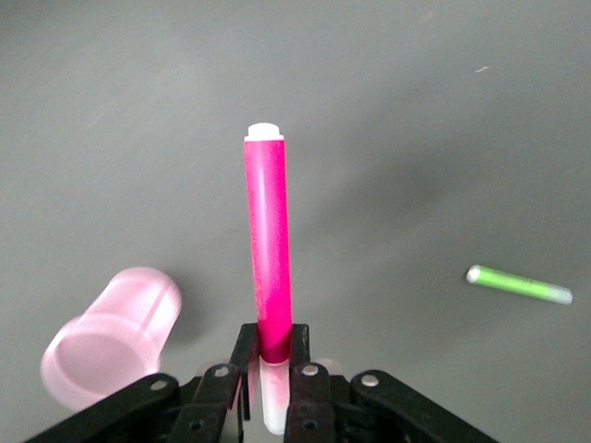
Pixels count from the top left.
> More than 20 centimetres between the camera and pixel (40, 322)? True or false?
True
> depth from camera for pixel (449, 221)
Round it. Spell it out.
Thirty-nine centimetres
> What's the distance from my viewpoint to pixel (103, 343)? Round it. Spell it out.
Thirty-five centimetres
